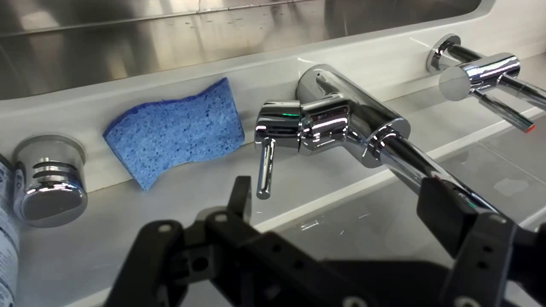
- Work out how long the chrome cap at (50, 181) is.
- Somewhere around 68 mm.
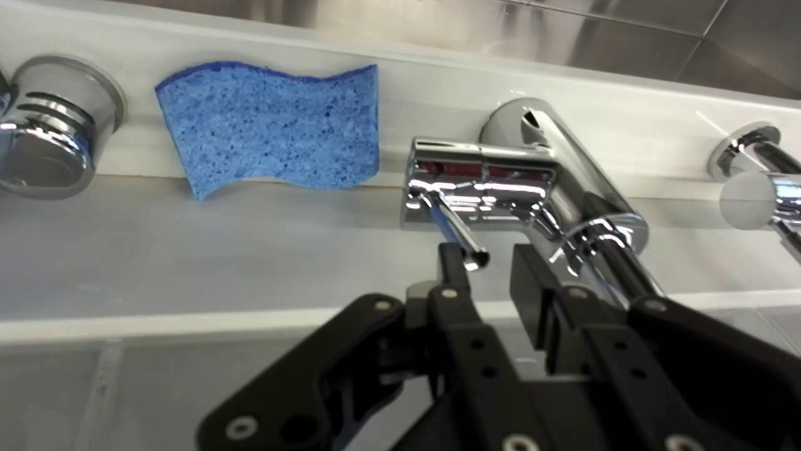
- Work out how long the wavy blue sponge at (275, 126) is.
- Somewhere around 105 mm.
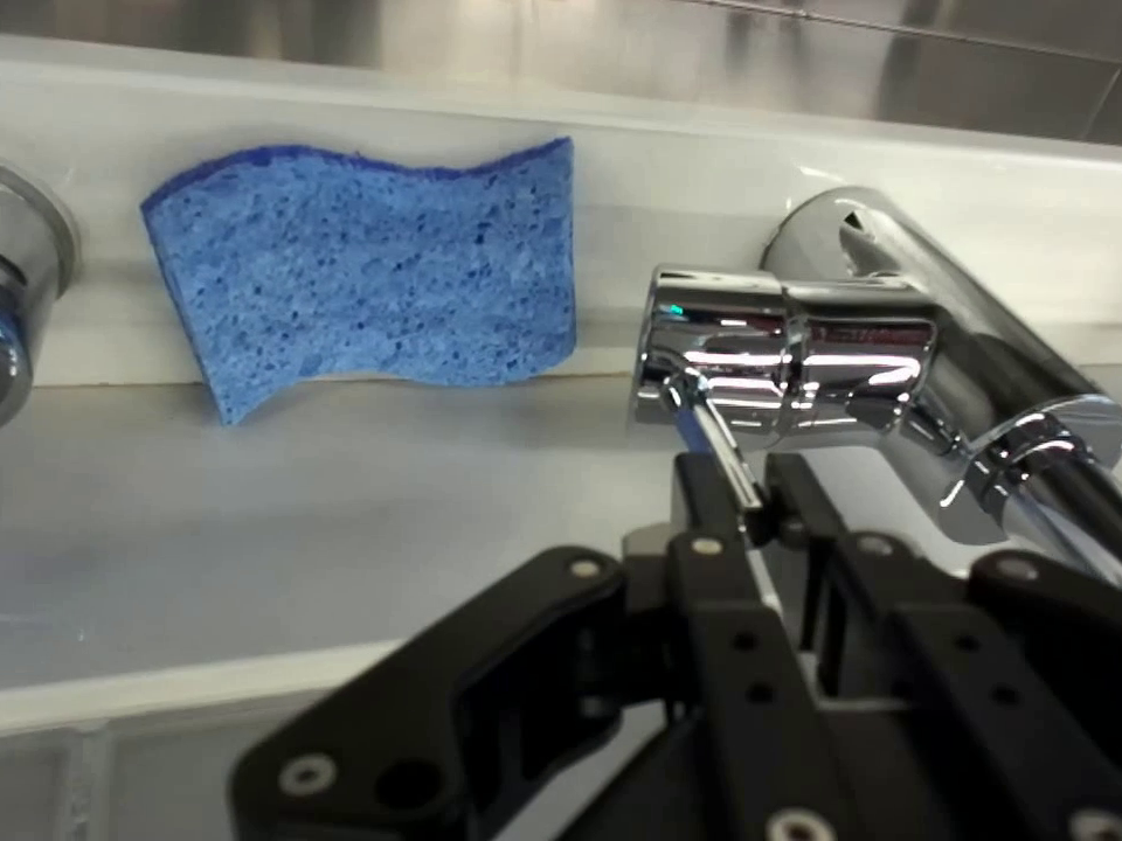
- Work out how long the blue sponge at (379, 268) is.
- Somewhere around 104 mm.
